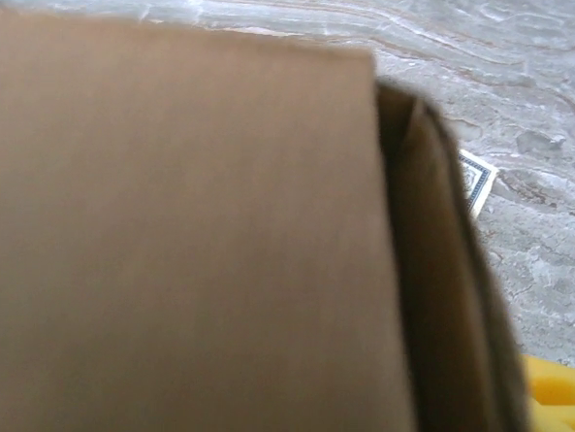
The small card @ x=477, y=182 — depth? Round it. Spell it out.
Answer:
twenty-two centimetres
What depth would a depth sensor at the camera report for the surface at x=546, y=325? Round it. Spell it out.
Answer:
twenty centimetres
Determine whether the surface at x=305, y=26 is located at a distance greater than 20 centimetres from the camera.
Answer:
yep
I want to know how far the surface at x=407, y=81 is from the camera. Round it. Spell it out.
Answer:
twenty-seven centimetres
How distant is the small card @ x=477, y=182 from the surface at x=478, y=68? Round it. Spell it out.
Answer:
twelve centimetres
